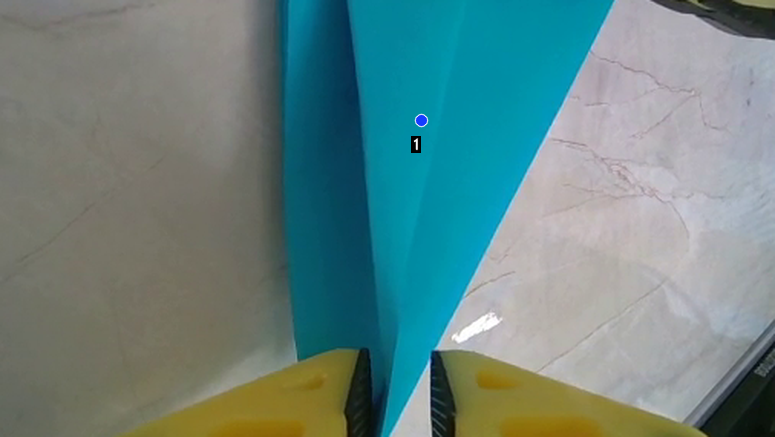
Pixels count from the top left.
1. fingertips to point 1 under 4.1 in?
yes
